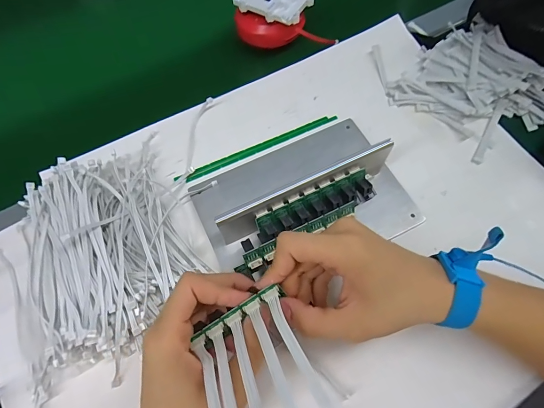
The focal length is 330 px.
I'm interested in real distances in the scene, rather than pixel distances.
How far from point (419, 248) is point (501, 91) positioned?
206 mm

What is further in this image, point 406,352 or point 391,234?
point 391,234

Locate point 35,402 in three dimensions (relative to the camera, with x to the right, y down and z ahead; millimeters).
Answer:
(-196, 164, 272)

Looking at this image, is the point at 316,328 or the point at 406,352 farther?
the point at 406,352

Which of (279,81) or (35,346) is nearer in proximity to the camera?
(35,346)

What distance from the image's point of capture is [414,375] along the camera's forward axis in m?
0.28

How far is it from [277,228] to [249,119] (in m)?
0.17

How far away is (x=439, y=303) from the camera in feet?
0.77

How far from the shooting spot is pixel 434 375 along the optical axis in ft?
0.92

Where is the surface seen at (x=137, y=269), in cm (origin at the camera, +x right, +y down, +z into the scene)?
(-12.5, 6.0, 30.6)

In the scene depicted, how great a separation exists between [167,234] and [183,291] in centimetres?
10.9

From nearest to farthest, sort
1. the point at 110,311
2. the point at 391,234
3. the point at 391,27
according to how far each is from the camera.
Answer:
the point at 110,311
the point at 391,234
the point at 391,27

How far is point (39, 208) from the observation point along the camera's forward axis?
31.3 cm

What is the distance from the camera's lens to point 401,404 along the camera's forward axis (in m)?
0.27

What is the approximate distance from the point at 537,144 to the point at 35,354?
53.2 cm

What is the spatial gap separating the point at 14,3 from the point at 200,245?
62.0cm

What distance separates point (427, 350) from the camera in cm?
28.5

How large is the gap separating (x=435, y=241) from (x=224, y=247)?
207 mm

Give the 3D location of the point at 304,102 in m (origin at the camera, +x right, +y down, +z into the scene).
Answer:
(0.040, -0.125, 0.407)

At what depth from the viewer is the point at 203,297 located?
0.756ft

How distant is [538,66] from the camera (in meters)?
0.38

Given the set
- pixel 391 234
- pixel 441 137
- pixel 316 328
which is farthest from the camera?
pixel 441 137

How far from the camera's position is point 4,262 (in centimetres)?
32.6
